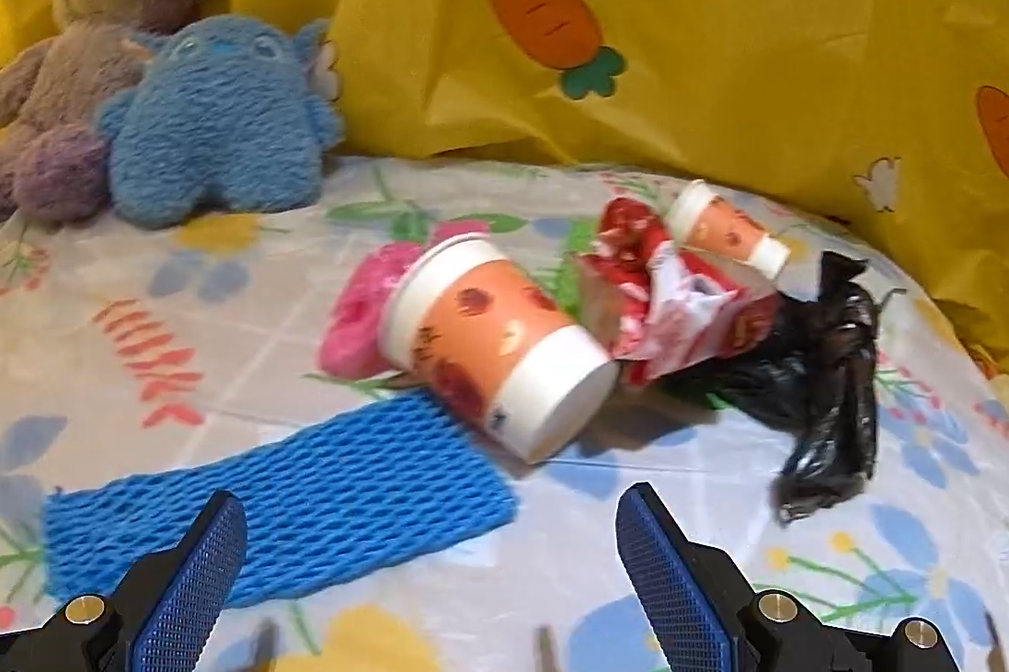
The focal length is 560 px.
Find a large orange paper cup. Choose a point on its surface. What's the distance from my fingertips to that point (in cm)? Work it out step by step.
Where the fingertips would meet: pixel (430, 498), depth ≈ 13.1 cm
Large orange paper cup: pixel (493, 356), depth ≈ 20.8 cm
Forward = object depth - fingertip depth = 20.8 - 13.1 = 7.7 cm
Right of the fingertips ≈ 2.3 cm
Down from the fingertips ≈ -3.4 cm
Distance = sqrt(forward^2 + right^2 + down^2) = sqrt(7.7^2 + 2.3^2 + (-3.4)^2) = 8.7 cm
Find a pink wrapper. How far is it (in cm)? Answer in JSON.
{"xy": [361, 311], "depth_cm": 25.1}
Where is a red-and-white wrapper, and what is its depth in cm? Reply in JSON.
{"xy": [670, 301], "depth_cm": 18.4}
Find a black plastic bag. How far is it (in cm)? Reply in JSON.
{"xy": [824, 393], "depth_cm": 21.5}
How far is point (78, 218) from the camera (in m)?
0.372
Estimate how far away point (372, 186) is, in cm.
43.3
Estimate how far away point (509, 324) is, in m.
0.209
